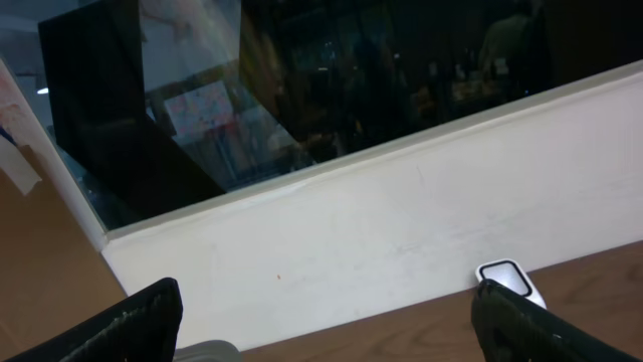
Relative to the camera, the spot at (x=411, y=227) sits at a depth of 698 mm.
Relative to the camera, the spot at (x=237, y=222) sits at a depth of 692 mm.
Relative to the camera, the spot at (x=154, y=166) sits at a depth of 688 mm.
